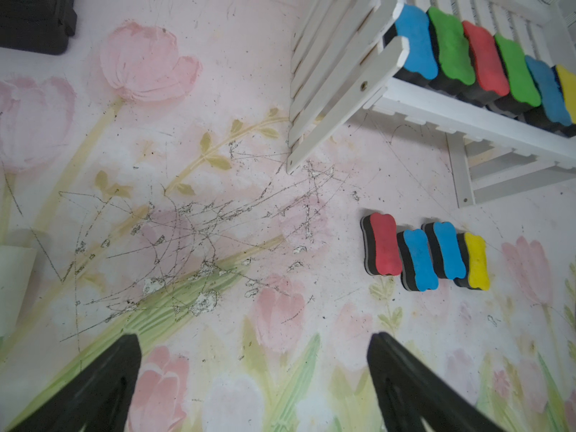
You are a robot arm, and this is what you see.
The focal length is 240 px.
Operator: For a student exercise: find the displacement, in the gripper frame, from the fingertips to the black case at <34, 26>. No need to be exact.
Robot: 0.20 m left, 0.13 m up, 0.21 m forward
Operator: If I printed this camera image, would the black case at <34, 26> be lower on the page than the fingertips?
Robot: no
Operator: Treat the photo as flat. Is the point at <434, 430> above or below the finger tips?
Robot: below
